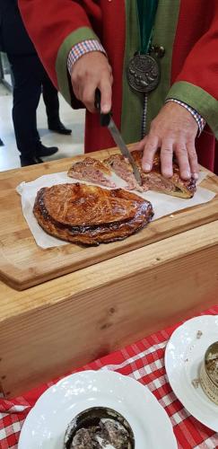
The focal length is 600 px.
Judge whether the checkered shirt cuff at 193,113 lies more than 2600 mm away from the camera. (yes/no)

No

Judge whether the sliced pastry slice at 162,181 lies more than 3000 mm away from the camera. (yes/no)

No

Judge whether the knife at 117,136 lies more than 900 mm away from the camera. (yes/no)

Yes

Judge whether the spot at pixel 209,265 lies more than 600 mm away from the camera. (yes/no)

Yes

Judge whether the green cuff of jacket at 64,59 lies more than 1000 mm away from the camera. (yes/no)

Yes

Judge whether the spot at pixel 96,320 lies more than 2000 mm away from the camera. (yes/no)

No

